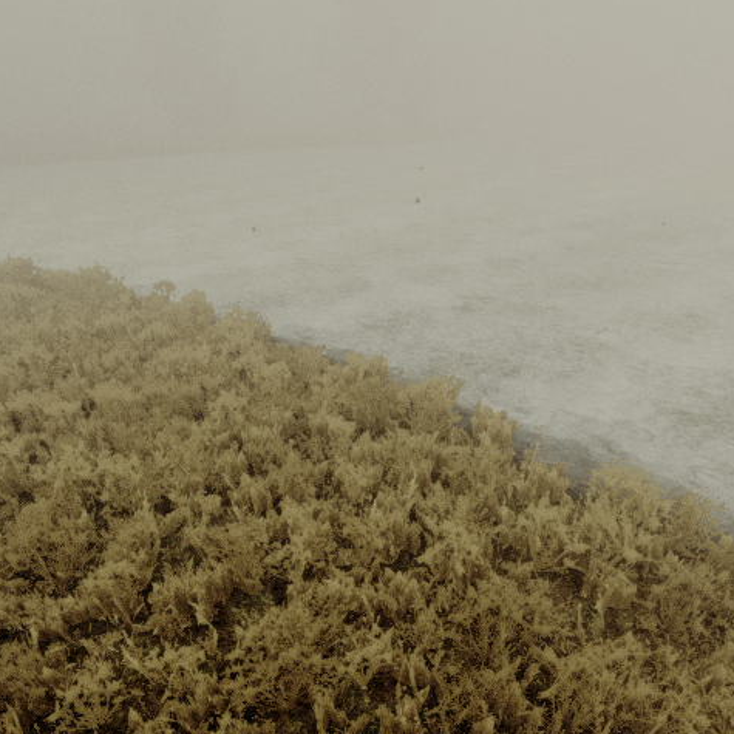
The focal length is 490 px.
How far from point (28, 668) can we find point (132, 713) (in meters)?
0.79

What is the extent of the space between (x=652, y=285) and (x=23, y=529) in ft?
39.6

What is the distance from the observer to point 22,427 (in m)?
6.01

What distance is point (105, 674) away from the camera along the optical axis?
302 cm

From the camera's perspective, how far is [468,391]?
722cm

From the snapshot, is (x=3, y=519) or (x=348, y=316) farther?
(x=348, y=316)

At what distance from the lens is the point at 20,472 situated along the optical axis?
5.11 m

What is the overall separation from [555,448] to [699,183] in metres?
24.2

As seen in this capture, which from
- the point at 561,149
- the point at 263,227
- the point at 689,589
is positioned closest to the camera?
the point at 689,589

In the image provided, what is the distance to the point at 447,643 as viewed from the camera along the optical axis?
3.61m

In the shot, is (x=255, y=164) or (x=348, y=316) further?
(x=255, y=164)

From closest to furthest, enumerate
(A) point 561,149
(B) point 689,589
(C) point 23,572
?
(B) point 689,589 → (C) point 23,572 → (A) point 561,149

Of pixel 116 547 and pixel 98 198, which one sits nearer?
pixel 116 547

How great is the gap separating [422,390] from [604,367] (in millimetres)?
3633

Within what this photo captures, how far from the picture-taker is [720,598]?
3.78m

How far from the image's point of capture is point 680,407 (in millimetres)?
6874

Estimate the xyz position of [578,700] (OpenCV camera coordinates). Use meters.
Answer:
(1.33, 2.11, 3.01)

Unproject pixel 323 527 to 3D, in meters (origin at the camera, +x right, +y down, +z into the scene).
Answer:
(-0.39, 1.45, 4.30)

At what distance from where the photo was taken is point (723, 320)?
9.51 m
